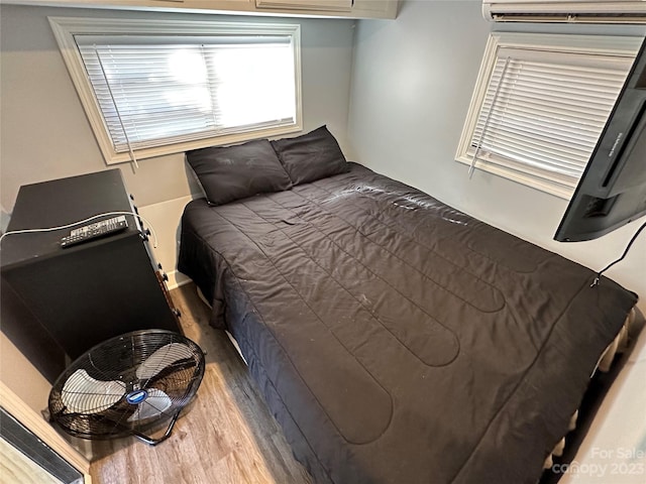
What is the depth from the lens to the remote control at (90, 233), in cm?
121.0
